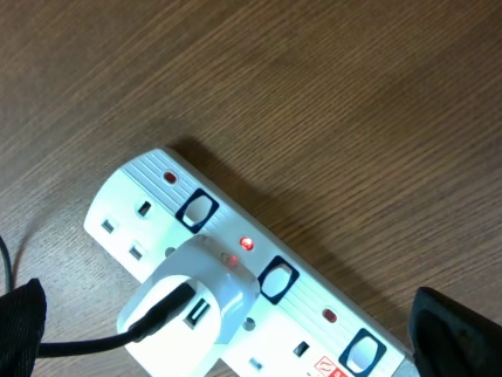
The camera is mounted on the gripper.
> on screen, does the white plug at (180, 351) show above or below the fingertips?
below
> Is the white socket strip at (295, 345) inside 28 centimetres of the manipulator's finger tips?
yep
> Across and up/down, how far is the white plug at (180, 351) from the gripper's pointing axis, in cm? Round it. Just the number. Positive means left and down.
[2, 7]
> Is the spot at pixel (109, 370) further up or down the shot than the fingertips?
down
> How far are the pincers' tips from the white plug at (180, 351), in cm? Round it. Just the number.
9
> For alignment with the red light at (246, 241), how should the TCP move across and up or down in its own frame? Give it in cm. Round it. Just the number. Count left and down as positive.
[-1, 5]
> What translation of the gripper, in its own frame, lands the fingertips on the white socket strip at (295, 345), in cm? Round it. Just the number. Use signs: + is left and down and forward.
[-3, 9, 6]
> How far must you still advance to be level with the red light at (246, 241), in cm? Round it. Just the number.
9
